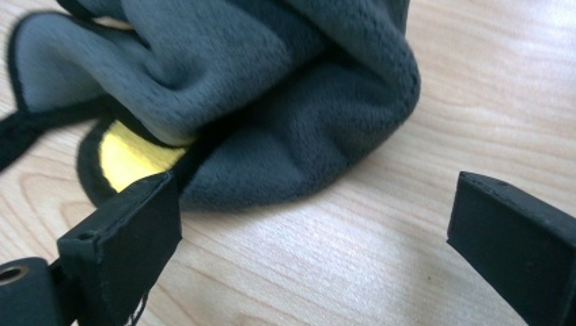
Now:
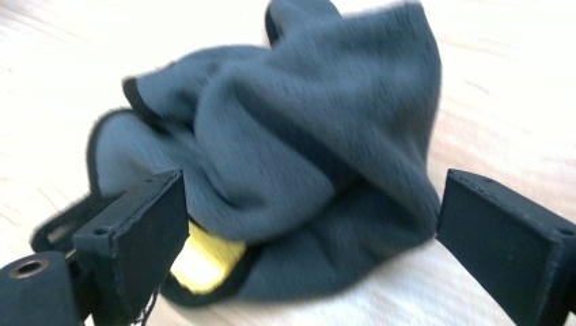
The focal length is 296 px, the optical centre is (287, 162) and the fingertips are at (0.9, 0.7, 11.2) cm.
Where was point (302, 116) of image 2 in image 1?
out of view
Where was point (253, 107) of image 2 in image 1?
out of view
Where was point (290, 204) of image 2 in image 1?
[235, 69]
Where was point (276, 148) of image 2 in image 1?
[217, 4]
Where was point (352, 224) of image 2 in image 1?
[317, 110]
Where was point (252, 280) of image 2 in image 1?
[200, 179]
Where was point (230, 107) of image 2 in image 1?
out of view
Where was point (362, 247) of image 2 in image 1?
[330, 139]
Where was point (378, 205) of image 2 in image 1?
[347, 81]
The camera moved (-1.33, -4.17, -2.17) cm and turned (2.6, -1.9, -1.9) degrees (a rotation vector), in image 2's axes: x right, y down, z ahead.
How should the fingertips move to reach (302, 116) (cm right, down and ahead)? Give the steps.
Match in image 1: out of view, so can't triangulate
Depth by eye ≈ 9.8 cm
Right of the camera = (x - centre x) · depth / focal length = (302 - 287) · 9.8 / 296 = 0.5 cm
Down from the camera = (y - centre y) · depth / focal length = (116 - 162) · 9.8 / 296 = -1.5 cm
From the fingertips = (right, down, depth) - fingertips = (0.5, -1.5, 9.8) - (0.9, 0.7, 11.2) = (-0.4, -2.2, -1.4) cm
Would the fingertips close on that exact spot? no
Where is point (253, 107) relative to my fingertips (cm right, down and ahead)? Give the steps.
Match in image 1: out of view, so can't triangulate
Depth by eye ≈ 11.2 cm
Right of the camera = (x - centre x) · depth / focal length = (253 - 287) · 11.2 / 296 = -1.3 cm
Down from the camera = (y - centre y) · depth / focal length = (107 - 162) · 11.2 / 296 = -2.1 cm
From the fingertips = (right, down, depth) - fingertips = (-1.3, -2.1, 11.2) - (0.9, 0.7, 11.2) = (-2.2, -2.8, 0.0) cm
Would the fingertips close on that exact spot? no
